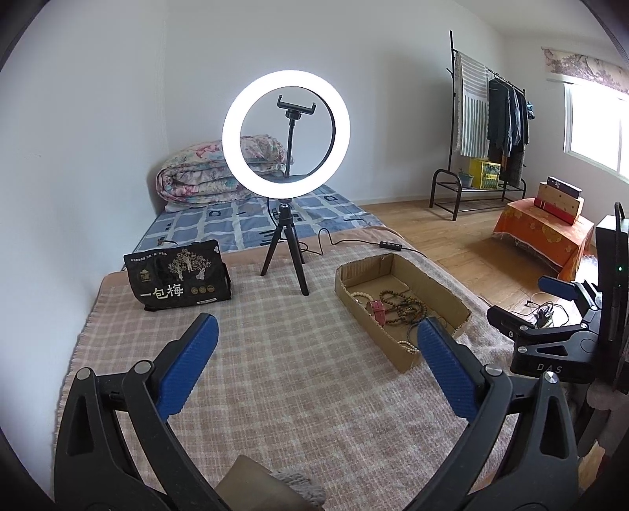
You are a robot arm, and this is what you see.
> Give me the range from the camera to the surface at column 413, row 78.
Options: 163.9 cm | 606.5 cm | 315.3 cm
163.9 cm
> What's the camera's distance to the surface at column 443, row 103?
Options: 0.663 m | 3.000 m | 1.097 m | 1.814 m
1.814 m
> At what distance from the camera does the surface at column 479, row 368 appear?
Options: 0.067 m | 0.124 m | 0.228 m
0.067 m
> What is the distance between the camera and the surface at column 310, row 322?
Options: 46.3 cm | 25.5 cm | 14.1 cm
46.3 cm
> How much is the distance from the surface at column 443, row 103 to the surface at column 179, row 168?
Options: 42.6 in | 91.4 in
91.4 in
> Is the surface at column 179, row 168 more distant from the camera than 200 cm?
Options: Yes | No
No
